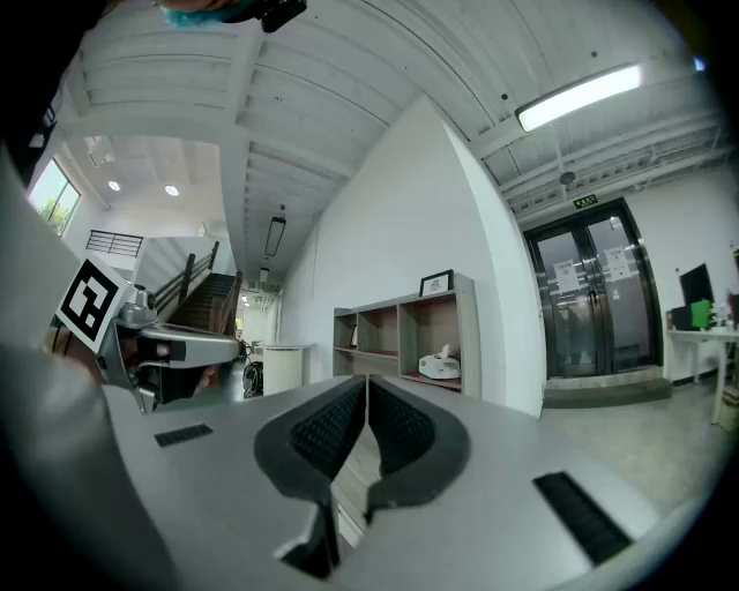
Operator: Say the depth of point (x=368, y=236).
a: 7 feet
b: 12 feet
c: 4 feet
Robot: c: 4 feet
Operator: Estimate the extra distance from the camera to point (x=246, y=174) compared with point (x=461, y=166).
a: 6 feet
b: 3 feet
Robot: b: 3 feet
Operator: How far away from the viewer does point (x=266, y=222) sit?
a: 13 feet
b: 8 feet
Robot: b: 8 feet
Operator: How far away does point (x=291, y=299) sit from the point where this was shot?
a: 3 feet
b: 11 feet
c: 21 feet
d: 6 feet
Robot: b: 11 feet
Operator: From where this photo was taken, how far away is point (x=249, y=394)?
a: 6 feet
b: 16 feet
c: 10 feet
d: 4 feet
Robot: a: 6 feet
